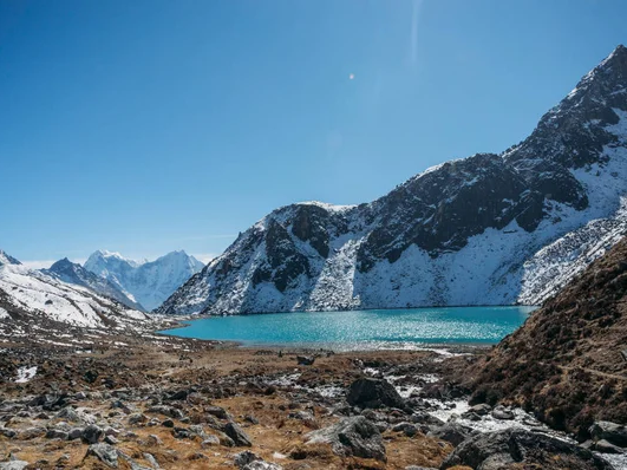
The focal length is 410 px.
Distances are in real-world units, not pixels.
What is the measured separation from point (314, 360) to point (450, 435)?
1591 inches

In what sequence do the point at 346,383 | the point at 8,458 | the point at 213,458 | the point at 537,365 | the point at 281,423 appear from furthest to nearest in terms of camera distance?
the point at 346,383 → the point at 537,365 → the point at 281,423 → the point at 213,458 → the point at 8,458

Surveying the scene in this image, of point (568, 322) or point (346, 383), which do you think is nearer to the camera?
point (568, 322)

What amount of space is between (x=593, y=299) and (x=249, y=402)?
26.6m

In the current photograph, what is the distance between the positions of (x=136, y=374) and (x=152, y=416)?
963 inches

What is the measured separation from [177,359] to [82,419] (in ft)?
158

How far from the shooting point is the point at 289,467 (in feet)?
45.5

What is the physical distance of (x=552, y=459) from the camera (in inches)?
499

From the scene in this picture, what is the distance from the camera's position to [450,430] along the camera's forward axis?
65.4 ft

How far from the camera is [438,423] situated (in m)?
23.6

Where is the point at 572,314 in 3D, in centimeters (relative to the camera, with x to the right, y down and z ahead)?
(1958, 606, 3157)

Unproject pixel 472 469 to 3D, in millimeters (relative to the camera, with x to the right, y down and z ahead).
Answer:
(5164, 7622, 13417)

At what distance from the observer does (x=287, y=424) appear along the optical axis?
848 inches

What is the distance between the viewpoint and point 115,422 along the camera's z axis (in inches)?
710

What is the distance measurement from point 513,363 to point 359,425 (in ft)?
66.1

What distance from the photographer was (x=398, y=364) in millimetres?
54405

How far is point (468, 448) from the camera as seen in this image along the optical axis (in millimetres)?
14575

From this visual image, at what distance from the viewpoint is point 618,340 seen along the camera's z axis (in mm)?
25997

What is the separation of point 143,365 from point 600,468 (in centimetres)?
5079

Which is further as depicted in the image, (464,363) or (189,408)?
(464,363)

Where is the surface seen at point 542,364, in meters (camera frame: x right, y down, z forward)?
(15.90, 9.00, 28.87)

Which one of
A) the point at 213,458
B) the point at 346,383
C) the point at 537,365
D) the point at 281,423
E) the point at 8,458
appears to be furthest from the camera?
the point at 346,383

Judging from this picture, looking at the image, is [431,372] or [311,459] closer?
[311,459]
